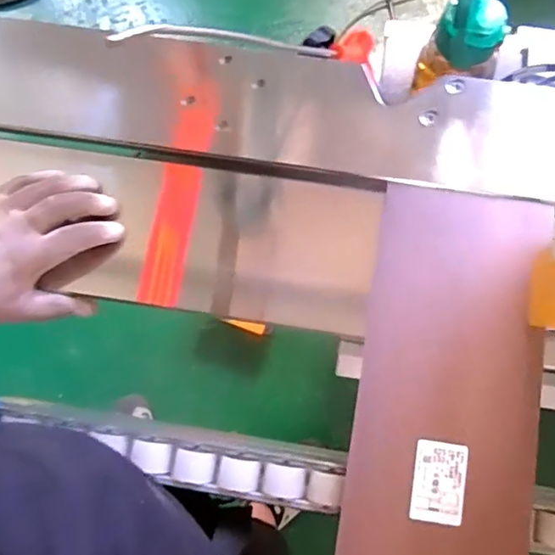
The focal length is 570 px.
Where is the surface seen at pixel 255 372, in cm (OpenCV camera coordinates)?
(-5.2, 24.7, 150.9)

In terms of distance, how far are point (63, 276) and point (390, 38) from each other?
2.271ft

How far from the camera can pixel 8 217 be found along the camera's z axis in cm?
51.4

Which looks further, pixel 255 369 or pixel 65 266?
pixel 255 369

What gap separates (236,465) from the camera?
50.3cm

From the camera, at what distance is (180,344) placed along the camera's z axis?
1.570m

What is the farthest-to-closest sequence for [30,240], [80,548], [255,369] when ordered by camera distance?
1. [255,369]
2. [30,240]
3. [80,548]

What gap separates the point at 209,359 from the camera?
1546 mm

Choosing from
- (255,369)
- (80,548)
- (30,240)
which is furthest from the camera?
(255,369)

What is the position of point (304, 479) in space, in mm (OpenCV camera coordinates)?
(26, 178, 510)

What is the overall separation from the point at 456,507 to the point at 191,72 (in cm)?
56.1

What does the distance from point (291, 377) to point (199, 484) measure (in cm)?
98.4

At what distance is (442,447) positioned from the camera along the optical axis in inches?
17.93

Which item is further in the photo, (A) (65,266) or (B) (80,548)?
(A) (65,266)

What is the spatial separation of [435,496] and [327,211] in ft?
3.800

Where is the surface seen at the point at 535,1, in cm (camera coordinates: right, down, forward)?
(78.8, -84.4, 164.5)

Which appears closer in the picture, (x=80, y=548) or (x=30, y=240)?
(x=80, y=548)

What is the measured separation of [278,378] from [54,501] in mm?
1156

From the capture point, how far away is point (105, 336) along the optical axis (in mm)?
1591

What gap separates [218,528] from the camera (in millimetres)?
503

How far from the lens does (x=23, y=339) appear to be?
157.8 cm

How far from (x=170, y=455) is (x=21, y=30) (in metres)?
0.452

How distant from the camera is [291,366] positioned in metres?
1.483
